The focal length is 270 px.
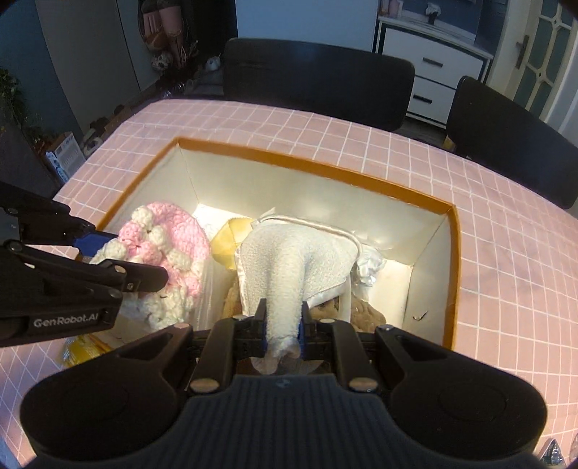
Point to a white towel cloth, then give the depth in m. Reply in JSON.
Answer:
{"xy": [296, 260], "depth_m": 0.142}

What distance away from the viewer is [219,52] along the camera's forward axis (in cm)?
244.1

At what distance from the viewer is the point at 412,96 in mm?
1486

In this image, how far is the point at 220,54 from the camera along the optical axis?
2459 millimetres

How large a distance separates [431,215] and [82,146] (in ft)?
6.885

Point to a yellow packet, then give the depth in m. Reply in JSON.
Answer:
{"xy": [81, 348], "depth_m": 0.204}

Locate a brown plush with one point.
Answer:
(365,314)

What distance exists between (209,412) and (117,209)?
22.7 cm

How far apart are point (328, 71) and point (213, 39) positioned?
2.755m

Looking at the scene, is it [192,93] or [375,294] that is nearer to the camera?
[375,294]

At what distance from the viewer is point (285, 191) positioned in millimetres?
265

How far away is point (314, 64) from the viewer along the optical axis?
46.0cm

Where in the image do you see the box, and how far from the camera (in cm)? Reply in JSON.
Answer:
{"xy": [318, 168], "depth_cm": 23.1}

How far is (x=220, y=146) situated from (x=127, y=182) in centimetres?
23.9

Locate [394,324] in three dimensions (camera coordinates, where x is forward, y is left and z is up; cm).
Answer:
(25.2, -11.0, -8.1)

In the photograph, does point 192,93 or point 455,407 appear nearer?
point 455,407

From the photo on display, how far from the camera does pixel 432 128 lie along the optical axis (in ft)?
5.255

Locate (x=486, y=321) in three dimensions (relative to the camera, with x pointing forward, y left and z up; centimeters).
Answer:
(25.4, -24.4, -9.4)

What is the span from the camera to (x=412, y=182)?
1.235ft

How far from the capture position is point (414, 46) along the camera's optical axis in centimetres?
119.5

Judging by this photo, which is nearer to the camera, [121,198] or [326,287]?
[326,287]
